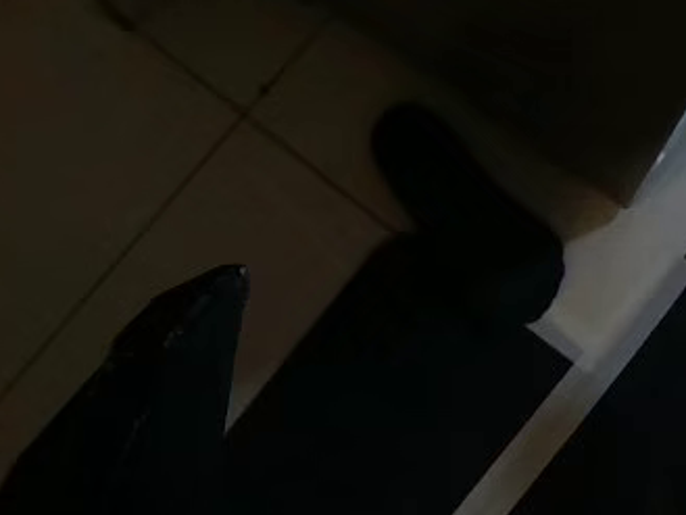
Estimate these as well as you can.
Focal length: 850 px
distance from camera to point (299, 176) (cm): 77
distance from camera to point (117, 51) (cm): 84
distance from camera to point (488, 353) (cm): 70
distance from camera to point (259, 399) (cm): 74
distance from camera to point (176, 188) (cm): 79
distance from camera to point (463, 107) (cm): 73
